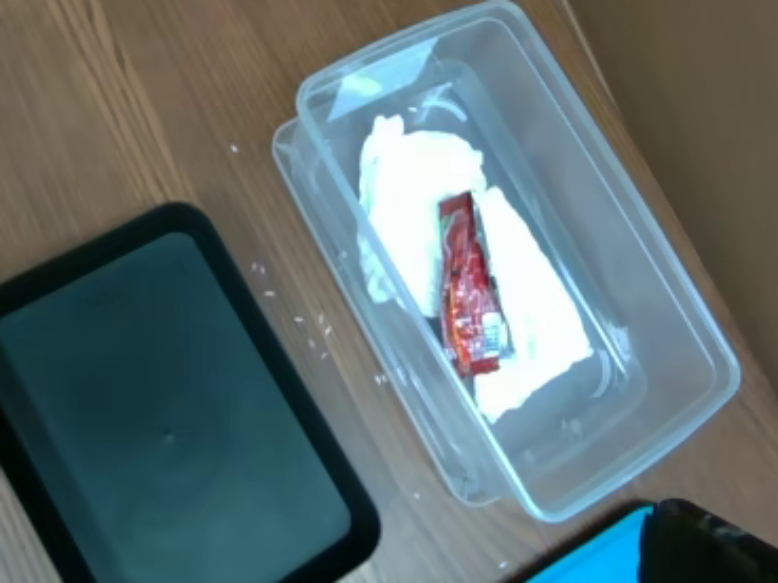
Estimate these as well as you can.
Prompt: How close are the fingertips to the black tray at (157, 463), distance-wise (inches)? Digits only.
Response: 15.3

Prompt: How far must you still advance to be level with the red wrapper (inches)? Digits only.
Response: 14.9

Prompt: Give the horizontal offset in the image from the fingertips to the red wrapper. [inches] Digits only. Use signs: + is right.
Response: 4.3

